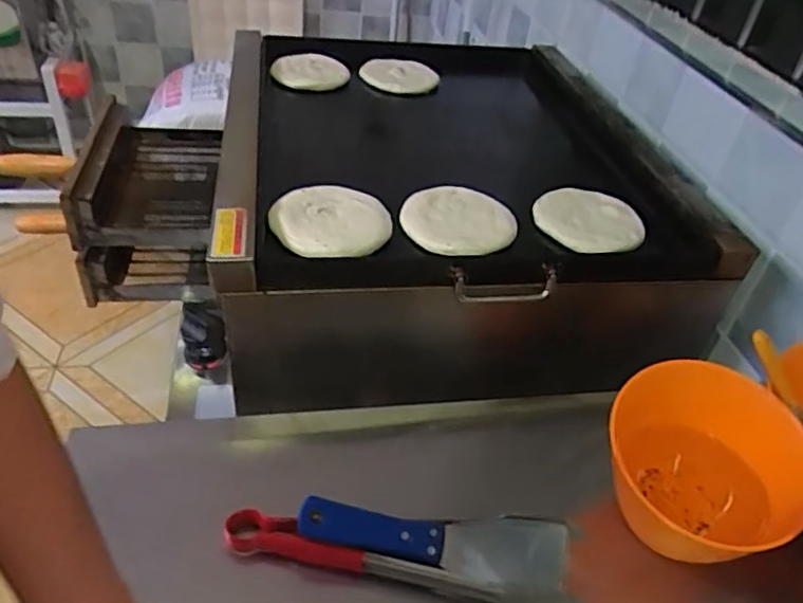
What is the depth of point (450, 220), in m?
0.707
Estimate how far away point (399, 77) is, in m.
1.039
